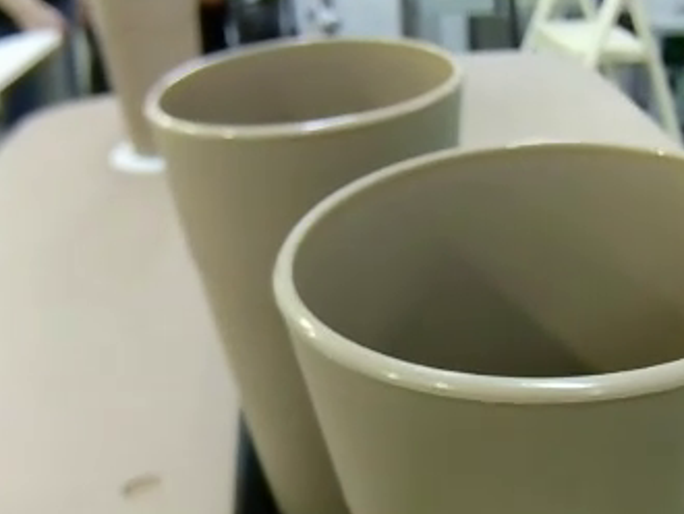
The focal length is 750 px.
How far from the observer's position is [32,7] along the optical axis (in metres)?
1.492

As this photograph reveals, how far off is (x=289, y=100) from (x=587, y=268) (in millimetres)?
137

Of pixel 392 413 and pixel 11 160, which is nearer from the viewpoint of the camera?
pixel 392 413

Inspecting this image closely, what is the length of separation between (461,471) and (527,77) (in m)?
0.684

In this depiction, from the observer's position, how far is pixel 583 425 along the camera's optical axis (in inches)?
3.20

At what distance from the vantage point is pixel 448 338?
135 millimetres

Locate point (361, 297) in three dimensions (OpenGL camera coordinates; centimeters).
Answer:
(0.3, -0.7, -13.0)

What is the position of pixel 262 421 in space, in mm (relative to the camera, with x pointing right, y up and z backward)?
(-25, -50, -228)

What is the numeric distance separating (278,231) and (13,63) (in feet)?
3.756

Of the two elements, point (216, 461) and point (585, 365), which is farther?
point (216, 461)

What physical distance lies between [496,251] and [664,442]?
54 millimetres

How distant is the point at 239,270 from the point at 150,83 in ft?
1.335

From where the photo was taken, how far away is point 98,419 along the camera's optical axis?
13.31 inches

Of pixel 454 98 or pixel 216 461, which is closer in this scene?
pixel 454 98

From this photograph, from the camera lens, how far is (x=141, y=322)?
40.5 centimetres

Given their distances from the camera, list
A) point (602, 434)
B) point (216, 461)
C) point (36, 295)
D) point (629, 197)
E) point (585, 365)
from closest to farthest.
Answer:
1. point (602, 434)
2. point (629, 197)
3. point (585, 365)
4. point (216, 461)
5. point (36, 295)

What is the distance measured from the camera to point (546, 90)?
683 millimetres

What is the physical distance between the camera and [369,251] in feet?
0.425

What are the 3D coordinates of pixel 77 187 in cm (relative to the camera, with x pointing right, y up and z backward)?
(-21.8, 6.1, -59.6)

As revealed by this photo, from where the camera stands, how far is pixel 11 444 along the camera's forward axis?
32.9 centimetres

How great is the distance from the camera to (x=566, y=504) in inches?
3.48

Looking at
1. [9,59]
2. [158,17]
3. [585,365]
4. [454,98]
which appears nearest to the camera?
[585,365]
